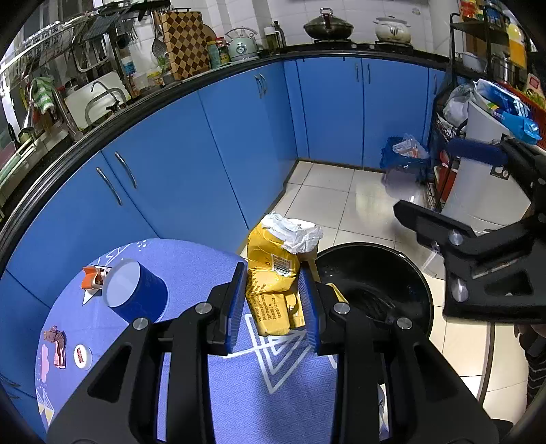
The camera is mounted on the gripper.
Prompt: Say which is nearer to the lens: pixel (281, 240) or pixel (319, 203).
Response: Pixel (281, 240).

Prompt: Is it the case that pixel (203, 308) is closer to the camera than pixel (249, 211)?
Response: Yes.

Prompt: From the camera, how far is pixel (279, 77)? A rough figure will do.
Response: 97 cm.

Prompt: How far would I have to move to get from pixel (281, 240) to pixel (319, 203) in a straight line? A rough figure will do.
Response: 109 cm.

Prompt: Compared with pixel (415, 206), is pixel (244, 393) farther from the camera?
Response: Yes.

